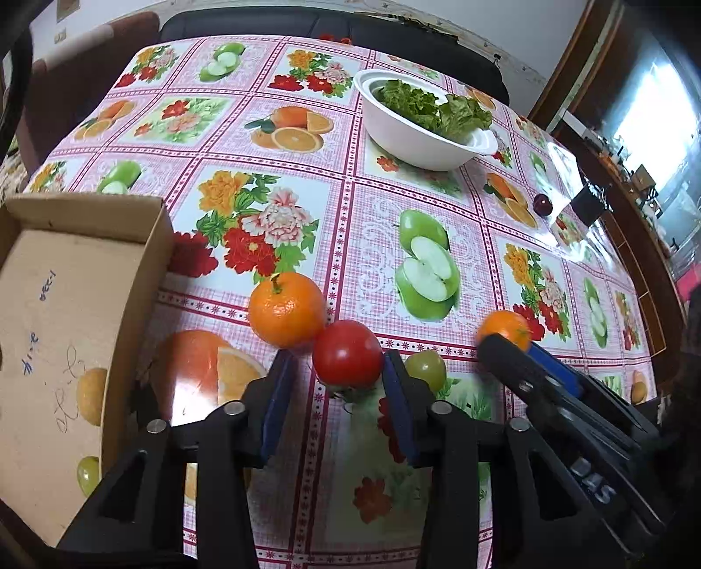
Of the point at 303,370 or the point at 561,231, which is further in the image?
the point at 561,231

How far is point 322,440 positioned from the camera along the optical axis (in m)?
0.111

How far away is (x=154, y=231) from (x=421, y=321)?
5.92 inches

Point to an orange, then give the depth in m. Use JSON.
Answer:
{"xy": [287, 310], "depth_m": 0.110}

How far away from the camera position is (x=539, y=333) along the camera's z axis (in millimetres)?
169

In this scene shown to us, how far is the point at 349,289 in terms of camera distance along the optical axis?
152mm

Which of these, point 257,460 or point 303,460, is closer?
point 257,460

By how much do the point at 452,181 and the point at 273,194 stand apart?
0.168 metres

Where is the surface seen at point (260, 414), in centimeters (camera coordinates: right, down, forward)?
(-2.4, 4.1, 7.7)

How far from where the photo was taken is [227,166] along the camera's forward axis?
0.179 m

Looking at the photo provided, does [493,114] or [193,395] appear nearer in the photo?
[193,395]

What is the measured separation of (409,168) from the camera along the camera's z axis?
0.726 ft

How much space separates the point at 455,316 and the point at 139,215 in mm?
197

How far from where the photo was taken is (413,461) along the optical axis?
65 millimetres

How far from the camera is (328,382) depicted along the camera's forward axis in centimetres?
11.1

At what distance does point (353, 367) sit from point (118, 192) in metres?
0.207

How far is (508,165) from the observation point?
29.2 cm

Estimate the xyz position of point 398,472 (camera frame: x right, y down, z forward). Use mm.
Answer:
(31, 93, 109)
